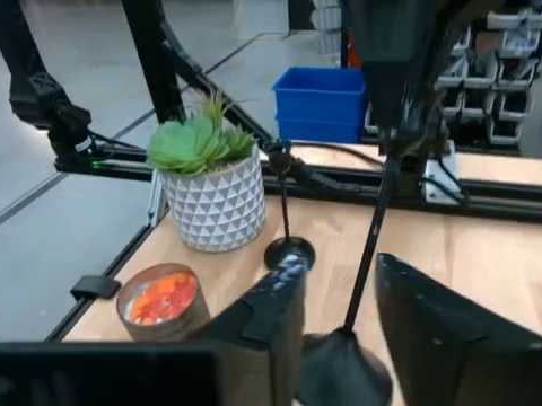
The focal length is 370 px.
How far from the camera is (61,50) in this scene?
4265mm

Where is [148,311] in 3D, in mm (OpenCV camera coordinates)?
(-109, 98, 336)

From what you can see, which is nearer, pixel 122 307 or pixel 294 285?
pixel 294 285

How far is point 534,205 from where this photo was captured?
0.497 meters

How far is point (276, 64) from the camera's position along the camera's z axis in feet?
11.127

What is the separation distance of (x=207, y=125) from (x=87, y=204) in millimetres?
1967

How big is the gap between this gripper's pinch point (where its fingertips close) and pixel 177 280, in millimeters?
285

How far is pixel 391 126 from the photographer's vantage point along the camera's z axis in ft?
0.565

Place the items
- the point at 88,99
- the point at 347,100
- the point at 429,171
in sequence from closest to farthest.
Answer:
the point at 429,171 < the point at 347,100 < the point at 88,99

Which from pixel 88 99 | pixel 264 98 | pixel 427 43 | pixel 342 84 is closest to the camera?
pixel 427 43

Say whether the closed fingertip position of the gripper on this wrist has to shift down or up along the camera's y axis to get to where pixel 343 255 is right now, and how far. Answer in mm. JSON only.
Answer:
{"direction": "down", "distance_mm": 51}

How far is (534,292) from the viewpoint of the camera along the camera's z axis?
400 mm

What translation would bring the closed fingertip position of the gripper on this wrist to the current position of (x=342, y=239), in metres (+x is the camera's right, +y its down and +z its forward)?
(0.082, 0.032, 0.401)

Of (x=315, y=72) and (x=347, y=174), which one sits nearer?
(x=347, y=174)

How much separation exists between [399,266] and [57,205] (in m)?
2.447

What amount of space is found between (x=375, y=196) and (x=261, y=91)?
2.574 m

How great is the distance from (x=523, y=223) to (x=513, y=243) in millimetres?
50

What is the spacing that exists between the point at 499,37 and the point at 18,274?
8.614ft

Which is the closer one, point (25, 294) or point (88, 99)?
point (25, 294)

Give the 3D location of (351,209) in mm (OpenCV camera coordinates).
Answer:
(126, 10, 558)

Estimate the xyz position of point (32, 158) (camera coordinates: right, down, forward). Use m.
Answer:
(-1.668, -0.313, 2.697)

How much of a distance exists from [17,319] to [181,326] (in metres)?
1.571

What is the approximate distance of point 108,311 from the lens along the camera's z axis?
45.5cm

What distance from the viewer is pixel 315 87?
8.233 ft

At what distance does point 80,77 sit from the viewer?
364.1cm

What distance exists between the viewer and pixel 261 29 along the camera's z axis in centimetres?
424.5

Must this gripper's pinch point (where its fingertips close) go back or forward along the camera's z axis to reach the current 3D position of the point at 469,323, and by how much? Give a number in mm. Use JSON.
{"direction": "back", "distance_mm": 47}
